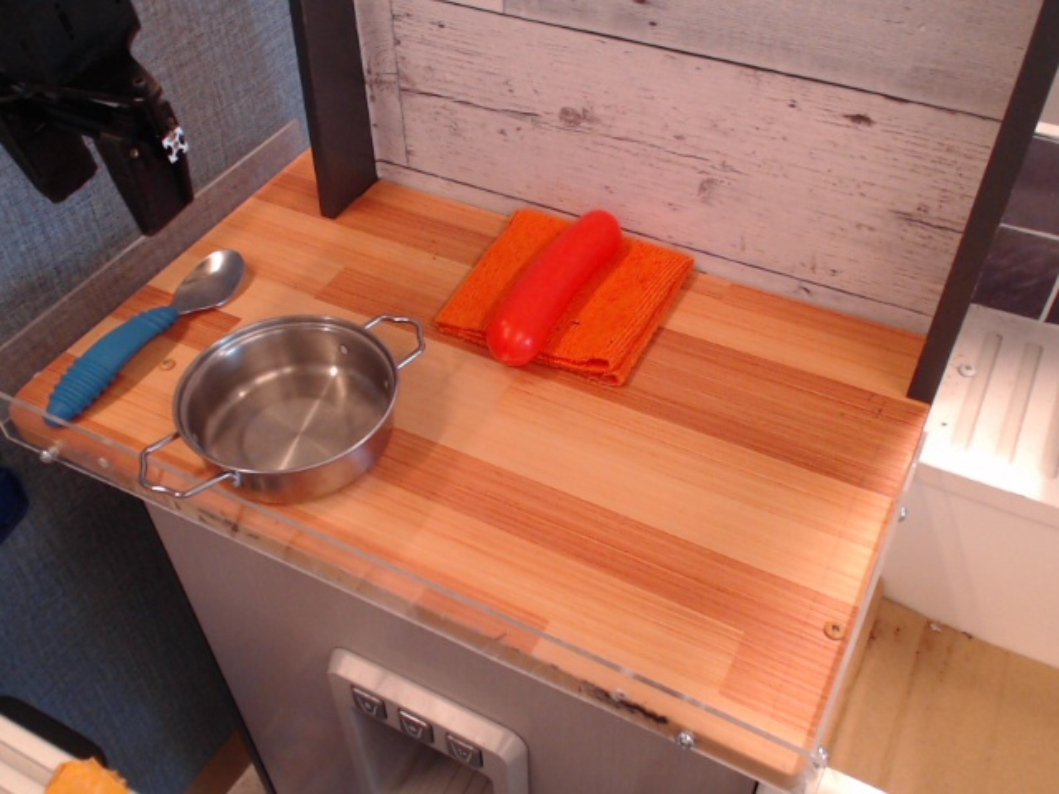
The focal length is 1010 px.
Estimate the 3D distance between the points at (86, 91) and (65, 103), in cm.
3.6
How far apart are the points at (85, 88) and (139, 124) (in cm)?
2.1
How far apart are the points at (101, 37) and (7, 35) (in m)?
0.03
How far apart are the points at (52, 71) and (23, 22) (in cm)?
1.9
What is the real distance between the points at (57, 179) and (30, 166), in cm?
1.4
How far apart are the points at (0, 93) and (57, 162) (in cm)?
3.6
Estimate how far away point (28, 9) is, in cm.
34.3
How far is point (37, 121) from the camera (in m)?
0.40
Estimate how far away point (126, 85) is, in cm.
35.7
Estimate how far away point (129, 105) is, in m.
0.37
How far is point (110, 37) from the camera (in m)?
0.38
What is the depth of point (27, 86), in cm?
36.5
